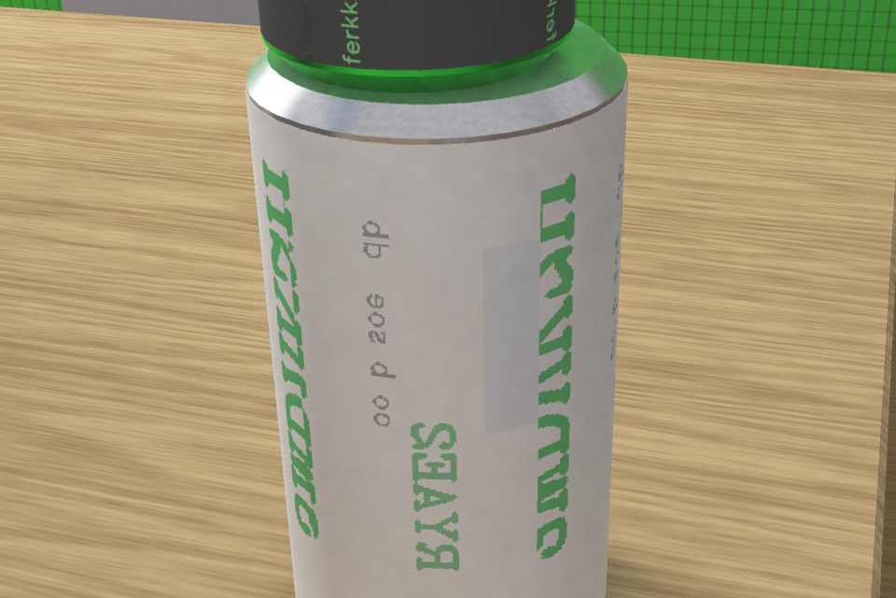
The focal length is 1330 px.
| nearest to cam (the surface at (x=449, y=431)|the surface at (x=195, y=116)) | The surface at (x=449, y=431). |
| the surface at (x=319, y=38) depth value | 0.205 metres. |
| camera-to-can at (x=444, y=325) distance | 0.218 metres. |
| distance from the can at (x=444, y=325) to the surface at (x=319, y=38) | 0.050 metres. |
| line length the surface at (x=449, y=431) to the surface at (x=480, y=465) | 0.009 metres. |
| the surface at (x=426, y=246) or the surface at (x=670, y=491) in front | The surface at (x=426, y=246). |
